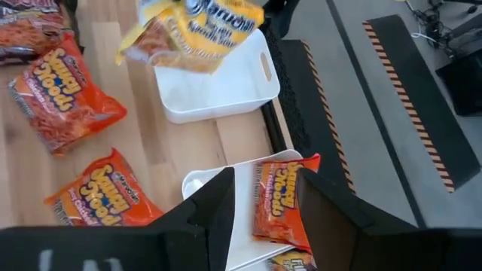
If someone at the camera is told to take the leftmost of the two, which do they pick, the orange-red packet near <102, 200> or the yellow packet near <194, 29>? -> the orange-red packet
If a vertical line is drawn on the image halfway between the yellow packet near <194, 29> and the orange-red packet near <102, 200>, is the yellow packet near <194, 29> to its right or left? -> right
